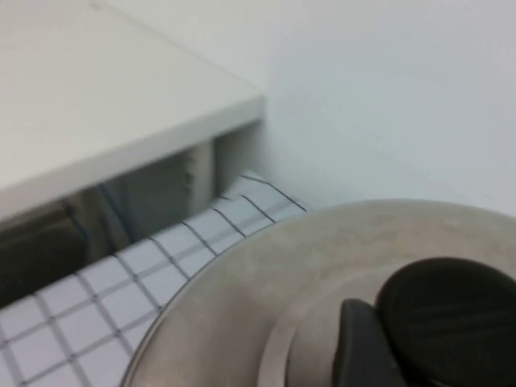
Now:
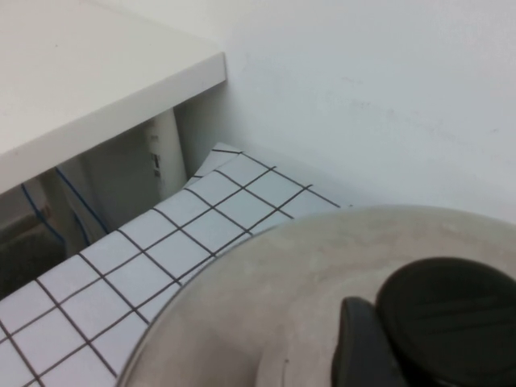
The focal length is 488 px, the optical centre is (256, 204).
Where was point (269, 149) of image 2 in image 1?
[293, 183]
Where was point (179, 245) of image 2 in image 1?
[203, 259]
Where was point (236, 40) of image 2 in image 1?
[277, 85]
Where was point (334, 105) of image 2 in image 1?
[356, 154]
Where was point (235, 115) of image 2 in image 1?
[266, 149]
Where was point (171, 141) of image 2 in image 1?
[205, 164]
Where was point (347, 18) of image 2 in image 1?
[376, 83]
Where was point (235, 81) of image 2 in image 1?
[271, 119]
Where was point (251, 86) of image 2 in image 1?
[285, 126]
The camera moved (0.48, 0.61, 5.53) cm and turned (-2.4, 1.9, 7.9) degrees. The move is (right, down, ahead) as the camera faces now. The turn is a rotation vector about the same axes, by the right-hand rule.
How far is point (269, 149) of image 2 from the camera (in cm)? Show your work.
Match in image 1: (293, 183)
Lens distortion: small
Without the rotation = (293, 183) rotated by (2.4, -1.9, -7.9) degrees = (272, 159)
Disparity in y = 159 - 149 = 10 px
Pixels from centre = 159 - 204 = -45 px
Depth = (focal length · move down - pixels from centre · move ahead) / disparity = (488 · 0.61 - (-45) · 5.53) / 10 = (297.68 - (-248.85)) / 10 = 546.53 / 10 = 54.7 cm
